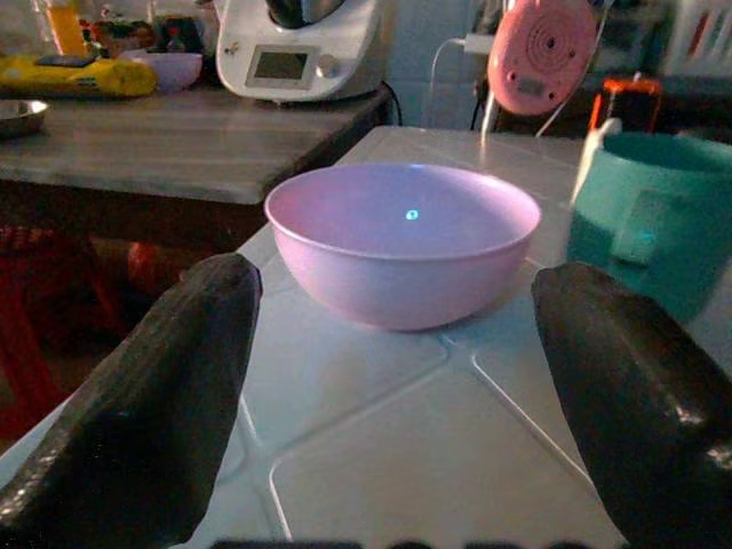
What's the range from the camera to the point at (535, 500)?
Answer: roughly 152mm
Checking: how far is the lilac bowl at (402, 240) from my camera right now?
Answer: roughly 303mm
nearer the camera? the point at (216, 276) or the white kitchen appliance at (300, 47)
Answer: the point at (216, 276)
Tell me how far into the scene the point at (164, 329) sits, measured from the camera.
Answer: roughly 68mm
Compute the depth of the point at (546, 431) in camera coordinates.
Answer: roughly 179mm
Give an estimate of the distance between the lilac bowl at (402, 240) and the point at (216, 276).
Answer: roughly 225mm
